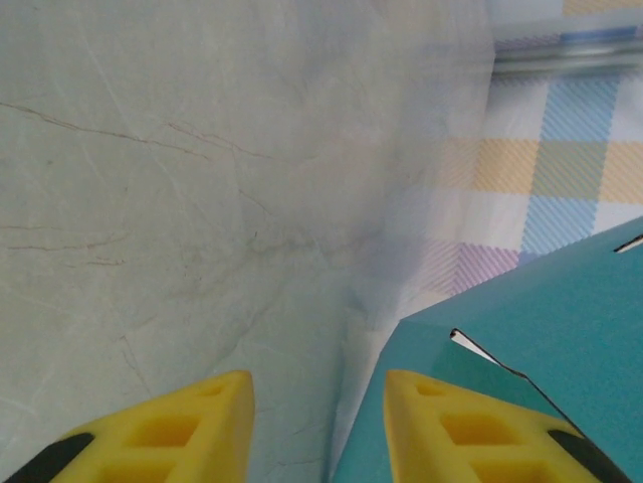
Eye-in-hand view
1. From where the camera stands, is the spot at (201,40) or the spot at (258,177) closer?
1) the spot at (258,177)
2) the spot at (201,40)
2
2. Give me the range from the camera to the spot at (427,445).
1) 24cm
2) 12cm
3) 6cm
3
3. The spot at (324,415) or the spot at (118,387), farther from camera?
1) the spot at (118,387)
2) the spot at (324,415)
2
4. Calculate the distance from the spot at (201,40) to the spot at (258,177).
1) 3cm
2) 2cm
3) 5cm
3
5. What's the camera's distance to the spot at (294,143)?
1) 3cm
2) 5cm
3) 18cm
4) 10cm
3
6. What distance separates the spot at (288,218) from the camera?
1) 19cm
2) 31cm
1
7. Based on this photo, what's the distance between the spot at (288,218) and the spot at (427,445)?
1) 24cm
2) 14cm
2
